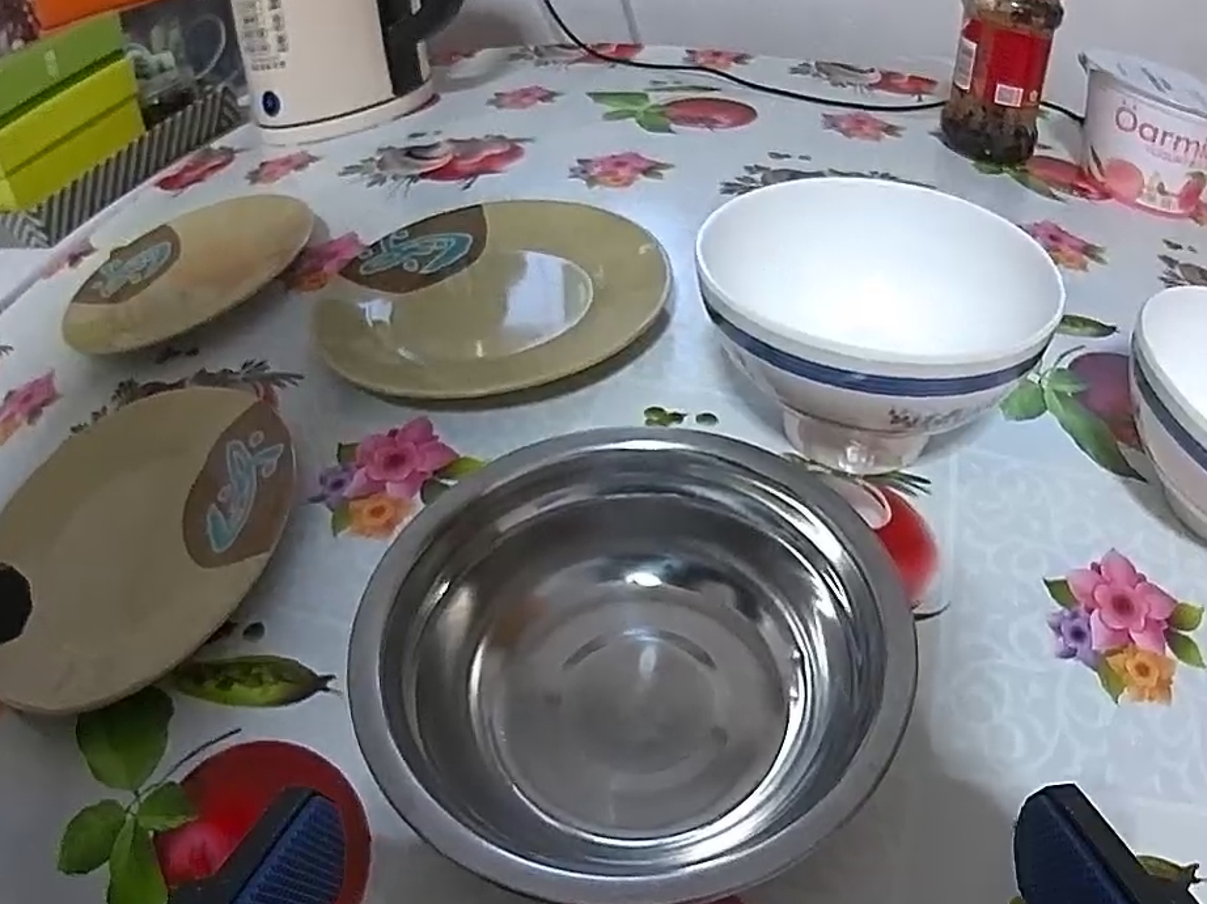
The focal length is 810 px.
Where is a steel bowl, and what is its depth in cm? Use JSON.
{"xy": [635, 661], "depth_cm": 21.7}
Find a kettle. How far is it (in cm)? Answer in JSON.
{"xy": [330, 22], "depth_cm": 42.8}
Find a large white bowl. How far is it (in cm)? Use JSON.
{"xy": [889, 312], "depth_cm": 26.2}
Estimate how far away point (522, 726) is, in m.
0.204
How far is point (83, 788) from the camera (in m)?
0.190
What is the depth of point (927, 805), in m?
0.191
